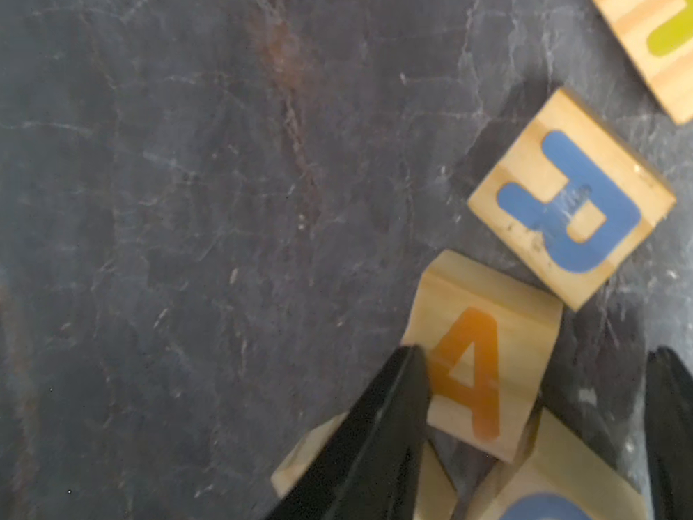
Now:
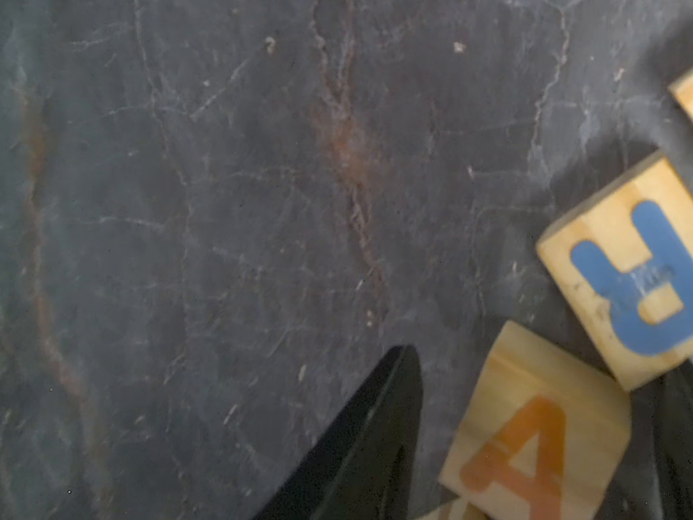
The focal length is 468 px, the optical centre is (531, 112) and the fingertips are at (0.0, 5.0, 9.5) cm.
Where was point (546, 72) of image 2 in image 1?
out of view
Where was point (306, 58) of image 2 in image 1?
out of view
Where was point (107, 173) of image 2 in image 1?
[31, 77]
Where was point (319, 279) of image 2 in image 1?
[251, 183]
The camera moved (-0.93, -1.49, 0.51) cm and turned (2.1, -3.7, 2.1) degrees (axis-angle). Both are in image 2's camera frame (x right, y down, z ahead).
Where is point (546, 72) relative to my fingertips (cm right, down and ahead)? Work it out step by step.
In image 1: out of view, so can't triangulate
Depth by eye: about 10.1 cm
Right of the camera = (x - centre x) * depth / focal length = (546 - 531) * 10.1 / 468 = 0.3 cm
Down from the camera = (y - centre y) * depth / focal length = (72 - 112) * 10.1 / 468 = -0.9 cm
From the fingertips = (right, down, depth) - fingertips = (0.3, -0.9, 10.1) - (0.0, 5.0, 9.5) = (0.3, -5.9, 0.6) cm
Would closing now pinch that exact spot? no
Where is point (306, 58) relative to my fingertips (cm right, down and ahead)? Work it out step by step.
In image 1: out of view, so can't triangulate
Depth by eye: about 11.3 cm
Right of the camera = (x - centre x) * depth / focal length = (306 - 531) * 11.3 / 468 = -5.4 cm
Down from the camera = (y - centre y) * depth / focal length = (58 - 112) * 11.3 / 468 = -1.3 cm
From the fingertips = (right, down, depth) - fingertips = (-5.4, -1.3, 11.3) - (0.0, 5.0, 9.5) = (-5.4, -6.3, 1.8) cm
Would closing now pinch that exact spot? no
